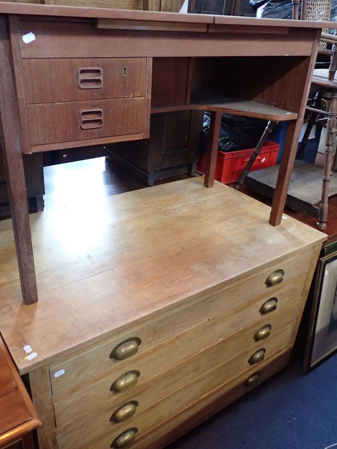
proximity winner the red plastic crate vs the desk drawer at pixel <184, 321> = desk drawer
the point at <288, 335> camera depth (m) = 2.78
the wooden table leg at pixel <285, 172> distance to camera (m) = 2.56
